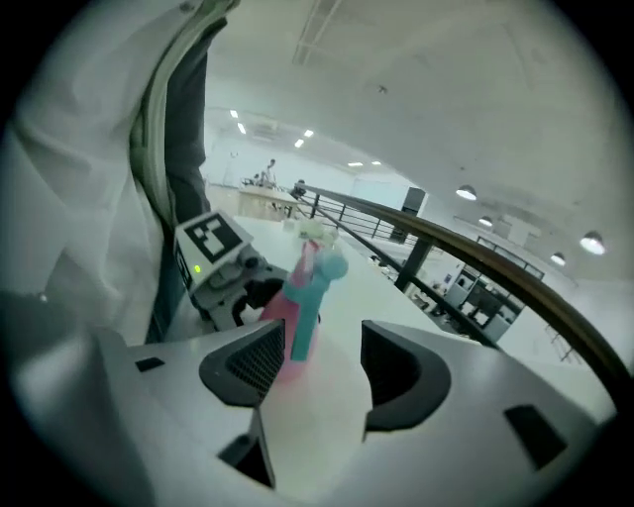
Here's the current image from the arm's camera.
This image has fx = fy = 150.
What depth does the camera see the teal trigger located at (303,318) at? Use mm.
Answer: It's about 102 mm away.
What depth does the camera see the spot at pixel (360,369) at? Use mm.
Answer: It's about 193 mm away.
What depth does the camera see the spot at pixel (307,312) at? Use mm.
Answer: It's about 103 mm away.
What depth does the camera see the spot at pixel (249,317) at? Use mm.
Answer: It's about 222 mm away.
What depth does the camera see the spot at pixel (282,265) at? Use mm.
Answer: It's about 408 mm away.
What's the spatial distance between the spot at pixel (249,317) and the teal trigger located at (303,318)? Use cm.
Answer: Straight line: 17.1 cm.
